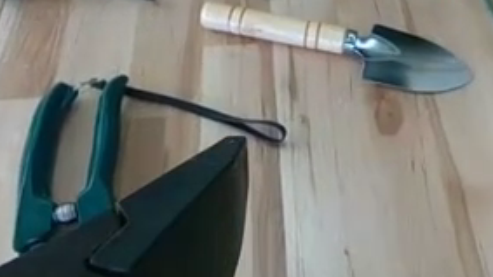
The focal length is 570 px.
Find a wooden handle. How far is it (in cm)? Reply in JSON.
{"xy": [237, 20], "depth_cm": 36.2}
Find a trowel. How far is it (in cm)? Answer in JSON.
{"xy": [408, 63], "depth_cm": 35.7}
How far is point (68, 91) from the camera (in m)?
0.326
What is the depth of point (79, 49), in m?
0.358
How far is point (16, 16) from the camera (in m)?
0.371
